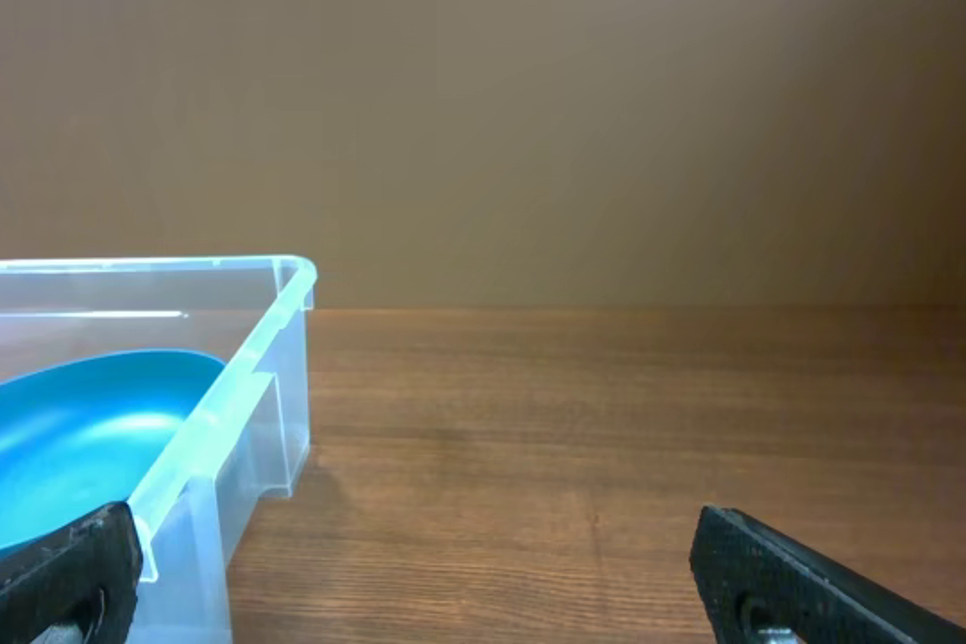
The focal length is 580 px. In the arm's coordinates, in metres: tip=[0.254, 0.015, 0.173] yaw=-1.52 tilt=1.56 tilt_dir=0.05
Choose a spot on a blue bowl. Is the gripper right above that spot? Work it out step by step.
Blue bowl: at (40, 449)
Going straight down, the gripper lands: below the picture
Error right in the picture ≈ -0.263 m
Error up in the picture ≈ 0.230 m
Picture right, in the arm's axes = (cos(yaw), sin(yaw)) = (cos(-1.52), sin(-1.52)) = (0.051, -0.999)
Picture up, in the arm's axes = (-sin(yaw), cos(yaw)) = (0.999, 0.051)
Move = error right · picture right + error up · picture up = -0.263 · (0.051, -0.999) + 0.230 · (0.999, 0.051) = (0.216, 0.274) m
Goal = tip + move = (0.254, 0.015) + (0.216, 0.274) = (0.470, 0.289) m
Length of the move = √(0.216² + 0.274²) = 0.349 m
Lined up (within 0.02 m)? 0.349 ≥ 0.02, so no
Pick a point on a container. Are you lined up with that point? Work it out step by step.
Container: at (33, 313)
Going straight down, the gripper lands: below the picture
Error right in the picture ≈ -0.296 m
Error up in the picture ≈ 0.305 m
Picture right, in the arm's axes = (cos(yaw), sin(yaw)) = (cos(-1.52), sin(-1.52)) = (0.051, -0.999)
Picture up, in the arm's axes = (-sin(yaw), cos(yaw)) = (0.999, 0.051)
Move = error right · picture right + error up · picture up = -0.296 · (0.051, -0.999) + 0.305 · (0.999, 0.051) = (0.290, 0.311) m
Goal = tip + move = (0.254, 0.015) + (0.290, 0.311) = (0.544, 0.326) m
Length of the move = √(0.290² + 0.311²) = 0.425 m
Lined up (within 0.02 m)? 0.425 ≥ 0.02, so no
